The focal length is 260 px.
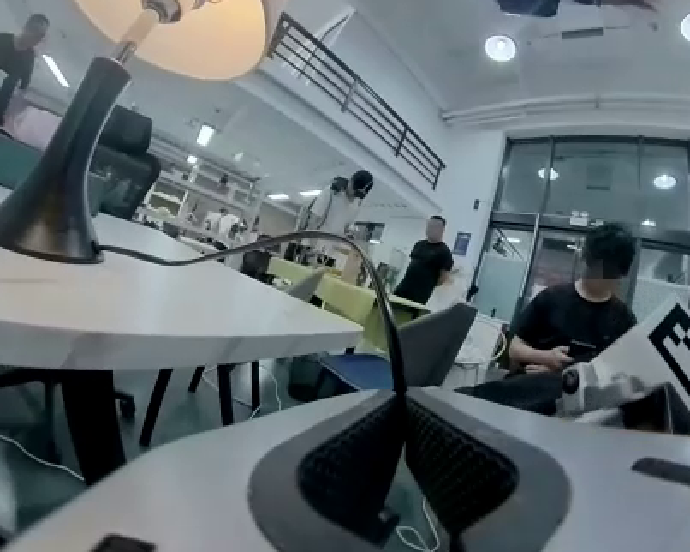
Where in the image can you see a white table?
[107, 314]

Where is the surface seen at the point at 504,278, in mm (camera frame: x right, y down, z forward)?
(2670, 62, 3842)

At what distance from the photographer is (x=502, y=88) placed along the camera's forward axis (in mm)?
3722

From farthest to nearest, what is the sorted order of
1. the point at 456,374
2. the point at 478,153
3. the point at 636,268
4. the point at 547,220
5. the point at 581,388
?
the point at 478,153 > the point at 547,220 > the point at 636,268 > the point at 456,374 > the point at 581,388

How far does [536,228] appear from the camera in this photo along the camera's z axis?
3.51 m

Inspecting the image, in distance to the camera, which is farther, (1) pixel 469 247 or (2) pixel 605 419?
(1) pixel 469 247

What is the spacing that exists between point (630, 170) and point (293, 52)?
549.3 cm

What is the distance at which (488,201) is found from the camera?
160.41 inches

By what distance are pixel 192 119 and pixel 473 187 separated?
16.638 feet

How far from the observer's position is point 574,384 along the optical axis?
12.6 centimetres

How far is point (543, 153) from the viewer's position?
3640 mm

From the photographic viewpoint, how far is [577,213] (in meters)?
3.04

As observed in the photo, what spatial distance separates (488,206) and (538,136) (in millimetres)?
1843

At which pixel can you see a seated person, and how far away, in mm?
[589,307], 742 mm

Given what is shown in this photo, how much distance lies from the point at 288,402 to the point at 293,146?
11.825 feet

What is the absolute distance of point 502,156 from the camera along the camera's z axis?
4068 millimetres

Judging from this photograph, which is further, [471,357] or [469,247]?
[469,247]

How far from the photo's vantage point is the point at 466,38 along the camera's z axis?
10.337ft

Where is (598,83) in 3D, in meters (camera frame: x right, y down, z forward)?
(4.023, -3.256, 2.354)
